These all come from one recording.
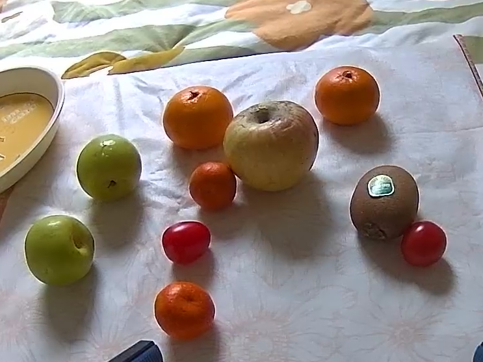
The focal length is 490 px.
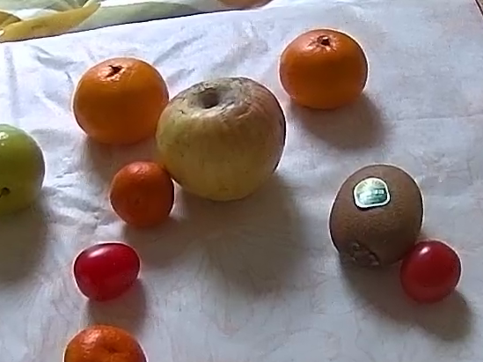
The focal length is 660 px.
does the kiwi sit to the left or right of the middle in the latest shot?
right
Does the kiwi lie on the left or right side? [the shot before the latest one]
right
